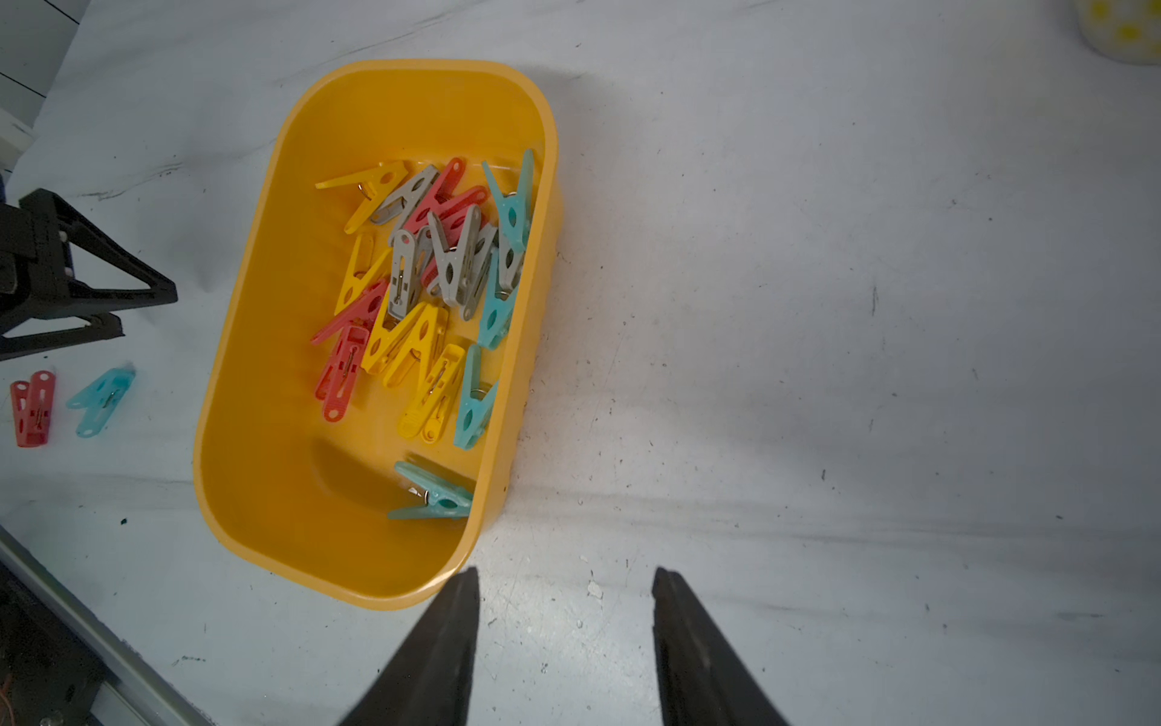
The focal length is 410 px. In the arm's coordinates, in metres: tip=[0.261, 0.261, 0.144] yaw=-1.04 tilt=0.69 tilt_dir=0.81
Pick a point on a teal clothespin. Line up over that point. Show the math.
Teal clothespin: at (445, 497)
Spot straight below the gripper: (622, 512)
Offset right in the image ≈ -0.098 m
Offset up in the image ≈ 0.005 m
Image right, in the arm's axes = (cos(yaw), sin(yaw)) = (cos(-1.04), sin(-1.04)) = (0.506, -0.862)
Image up, in the arm's axes = (-sin(yaw), cos(yaw)) = (0.862, 0.506)
Move = offset right * image right + offset up * image up = -0.098 * (0.506, -0.862) + 0.005 * (0.862, 0.506) = (-0.045, 0.087) m
New position = tip + move = (0.261, 0.261) + (-0.045, 0.087) = (0.216, 0.348) m
Length of the move = sqrt((-0.045)^2 + 0.087^2) = 0.098 m
Lined up before the move (within 0.02 m)? 0.098 >= 0.02, so no
